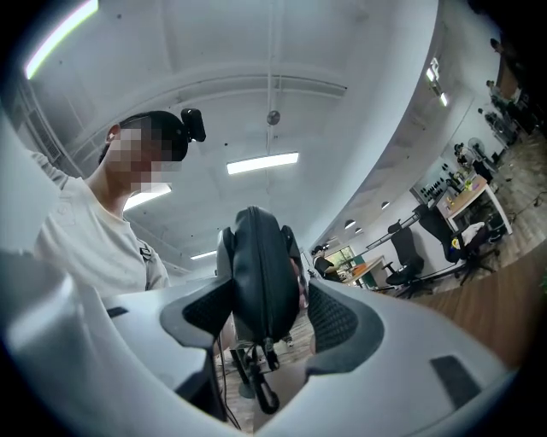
What distance is the spot at pixel 206,104 from the camera at, in feet?
5.0ft from the camera.
What's the depth to the spot at pixel 179,277, in feet?
Roughly 15.3ft from the viewpoint.
Checking: how far is the spot at pixel 314,176 from my camera right now, in feet?
The camera is 11.9ft from the spot at pixel 314,176.
Identify whichever of the spot at pixel 361,131 and the spot at pixel 202,275 lies farther from the camera.
That would be the spot at pixel 202,275.
